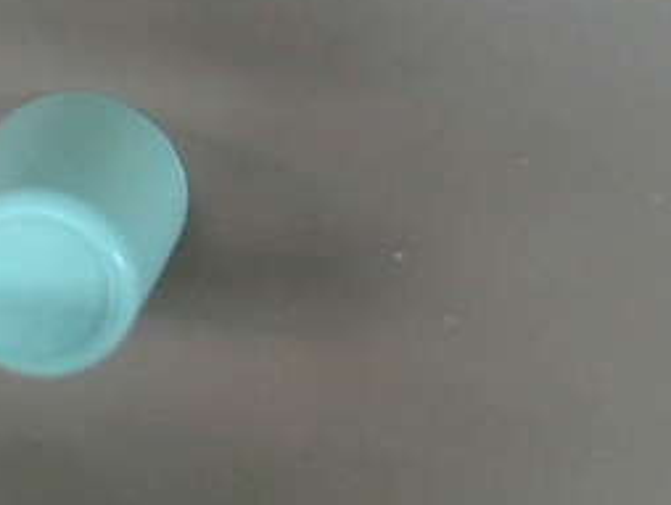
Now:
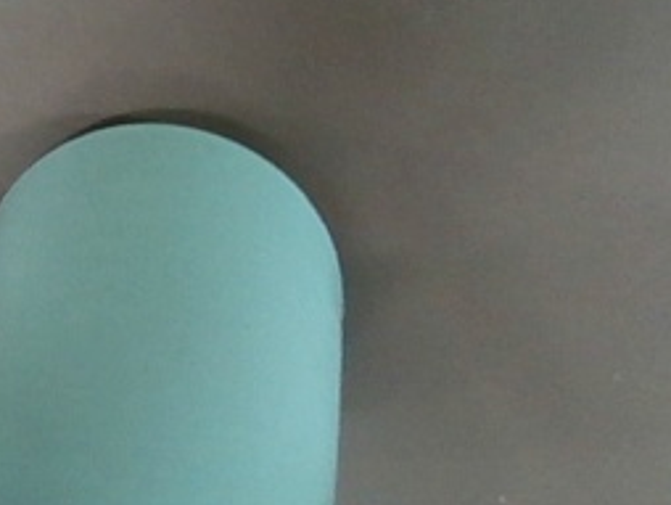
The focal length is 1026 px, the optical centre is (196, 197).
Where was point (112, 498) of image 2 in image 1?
[81, 185]
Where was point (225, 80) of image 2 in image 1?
[158, 52]
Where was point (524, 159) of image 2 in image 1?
[305, 126]
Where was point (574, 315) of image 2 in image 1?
[323, 225]
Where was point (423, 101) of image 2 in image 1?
[258, 83]
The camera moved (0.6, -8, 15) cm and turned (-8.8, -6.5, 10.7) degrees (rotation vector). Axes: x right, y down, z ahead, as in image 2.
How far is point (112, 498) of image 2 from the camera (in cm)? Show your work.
Same point in image 1: (81, 185)
Lens distortion: small
Without the rotation = (81, 185) rotated by (8.8, 6.5, -10.7) degrees = (182, 38)
Parallax in y = 38 - 498 = -460 px
Pixels from centre = 38 - 197 = -159 px
Depth = (focal length * move down - pixels from centre * move ahead) / parallax = (1026 * (-8) - (-159) * 15) / (-460) = (-8208 - (-2385)) / (-460) = -5823 / (-460) = 12.7 cm
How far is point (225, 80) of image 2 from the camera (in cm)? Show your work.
Same point in image 1: (158, 52)
Lens distortion: small
Without the rotation = (158, 52) rotated by (8.8, 6.5, -10.7) degrees = (232, -114)
Parallax in y = -114 - 80 = -194 px
Pixels from centre = -114 - 197 = -311 px
Depth = (focal length * move down - pixels from centre * move ahead) / parallax = (1026 * (-8) - (-311) * 15) / (-194) = (-8208 - (-4665)) / (-194) = -3543 / (-194) = 18.3 cm
